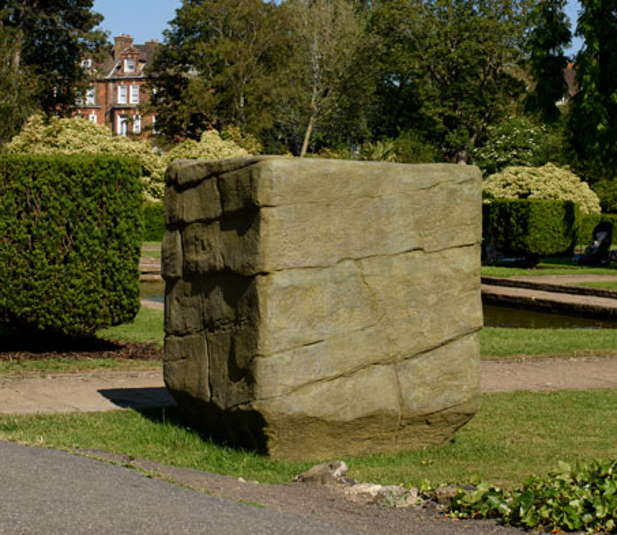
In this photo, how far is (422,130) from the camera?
172 ft

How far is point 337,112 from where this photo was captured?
55.4 meters

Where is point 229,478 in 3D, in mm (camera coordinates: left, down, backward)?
(517, 1371, -6653)

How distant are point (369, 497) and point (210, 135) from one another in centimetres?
3435

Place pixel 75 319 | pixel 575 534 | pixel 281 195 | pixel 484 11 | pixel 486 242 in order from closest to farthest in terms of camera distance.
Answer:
pixel 575 534 → pixel 281 195 → pixel 75 319 → pixel 486 242 → pixel 484 11

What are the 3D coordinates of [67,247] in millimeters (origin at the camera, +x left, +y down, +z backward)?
(2642, -223, -10963)

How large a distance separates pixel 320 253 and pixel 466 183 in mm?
1428

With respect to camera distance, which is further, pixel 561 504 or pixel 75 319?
pixel 75 319

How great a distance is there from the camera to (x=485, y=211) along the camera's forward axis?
103 ft

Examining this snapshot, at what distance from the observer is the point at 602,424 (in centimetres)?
884

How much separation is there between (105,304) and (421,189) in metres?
4.89

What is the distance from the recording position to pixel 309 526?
5209mm

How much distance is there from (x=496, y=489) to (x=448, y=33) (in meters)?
46.1

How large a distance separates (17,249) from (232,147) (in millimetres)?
28546

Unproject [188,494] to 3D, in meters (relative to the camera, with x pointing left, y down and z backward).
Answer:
(0.68, 1.29, -5.81)

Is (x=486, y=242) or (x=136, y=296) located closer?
(x=136, y=296)

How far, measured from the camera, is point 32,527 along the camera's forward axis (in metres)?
4.67

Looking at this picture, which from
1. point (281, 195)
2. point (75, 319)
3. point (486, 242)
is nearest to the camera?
point (281, 195)

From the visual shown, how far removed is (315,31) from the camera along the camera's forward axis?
5206 centimetres

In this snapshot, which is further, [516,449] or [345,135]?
[345,135]

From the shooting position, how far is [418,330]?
7526mm

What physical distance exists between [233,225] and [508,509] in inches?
105

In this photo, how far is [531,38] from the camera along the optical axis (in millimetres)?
28521
